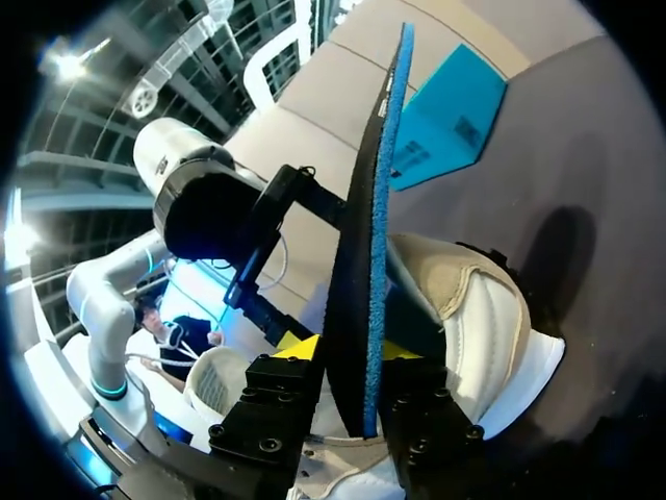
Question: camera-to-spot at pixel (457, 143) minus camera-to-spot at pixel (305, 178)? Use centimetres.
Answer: approx. 12.6 cm

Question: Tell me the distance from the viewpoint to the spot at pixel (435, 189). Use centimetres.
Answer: approx. 38.3 cm

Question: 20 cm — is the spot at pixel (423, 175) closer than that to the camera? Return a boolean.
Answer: false

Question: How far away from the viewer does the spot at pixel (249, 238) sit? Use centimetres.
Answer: approx. 15.9 cm

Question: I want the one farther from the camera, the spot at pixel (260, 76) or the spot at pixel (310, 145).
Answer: the spot at pixel (260, 76)

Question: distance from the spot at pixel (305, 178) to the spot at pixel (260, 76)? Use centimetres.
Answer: approx. 558.9 cm

